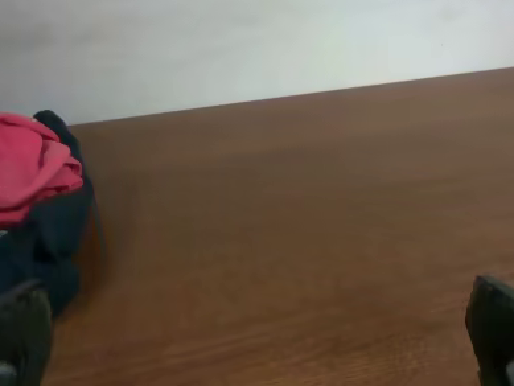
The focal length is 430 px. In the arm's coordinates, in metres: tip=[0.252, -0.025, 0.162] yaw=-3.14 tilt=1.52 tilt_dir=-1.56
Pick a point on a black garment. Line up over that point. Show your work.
Black garment: pixel (31, 254)
Where the gripper would land: below the picture
Offset right in the picture ≈ -0.157 m
Offset up in the picture ≈ 0.142 m
Picture right, in the arm's axes = (cos(yaw), sin(yaw)) = (cos(-3.14), sin(-3.14)) = (-1.000, -0.002)
Picture up, in the arm's axes = (-sin(yaw), cos(yaw)) = (0.002, -1.000)
Move = offset right × picture right + offset up × picture up = -0.157 × (-1.000, -0.002) + 0.142 × (0.002, -1.000) = (0.157, -0.142) m
Goal = tip + move = (0.252, -0.025) + (0.157, -0.142) = (0.409, -0.167) m
Distance to move = √(0.157² + (-0.142)²) = 0.212 m
Already lined up (within 0.02 m)? 0.212 ≥ 0.02, so no
